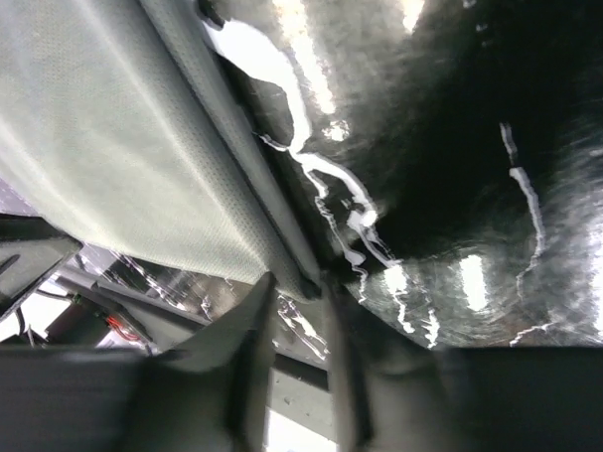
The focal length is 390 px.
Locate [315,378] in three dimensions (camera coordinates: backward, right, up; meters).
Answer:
(-0.261, 0.009, -0.103)

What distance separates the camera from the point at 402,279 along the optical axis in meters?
0.125

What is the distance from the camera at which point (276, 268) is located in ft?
0.451

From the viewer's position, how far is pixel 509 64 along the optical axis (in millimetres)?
66

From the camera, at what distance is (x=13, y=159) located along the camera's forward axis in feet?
0.644

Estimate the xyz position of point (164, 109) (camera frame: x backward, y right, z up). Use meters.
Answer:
(-0.108, -0.038, 0.032)

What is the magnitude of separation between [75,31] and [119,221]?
9.4cm

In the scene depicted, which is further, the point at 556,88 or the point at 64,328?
the point at 64,328

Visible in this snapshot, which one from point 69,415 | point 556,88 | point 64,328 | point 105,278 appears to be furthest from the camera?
point 64,328

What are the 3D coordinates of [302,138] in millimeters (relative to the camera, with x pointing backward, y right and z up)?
(-104, 0, 23)

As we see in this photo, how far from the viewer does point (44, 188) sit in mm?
201

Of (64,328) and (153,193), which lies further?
(64,328)

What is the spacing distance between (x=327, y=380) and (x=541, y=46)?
231 mm

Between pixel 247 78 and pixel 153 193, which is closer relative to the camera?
pixel 247 78

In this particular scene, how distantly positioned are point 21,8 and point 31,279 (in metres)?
0.207

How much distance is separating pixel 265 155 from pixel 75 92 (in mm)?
72

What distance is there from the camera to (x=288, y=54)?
8.8cm

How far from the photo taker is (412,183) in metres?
0.095

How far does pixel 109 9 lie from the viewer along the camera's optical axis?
95 mm

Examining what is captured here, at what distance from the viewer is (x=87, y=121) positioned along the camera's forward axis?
14.0 centimetres

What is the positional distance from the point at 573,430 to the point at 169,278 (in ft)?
0.872

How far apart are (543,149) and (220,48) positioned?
77 mm

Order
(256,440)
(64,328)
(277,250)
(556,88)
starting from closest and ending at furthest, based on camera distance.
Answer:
(556,88) → (256,440) → (277,250) → (64,328)
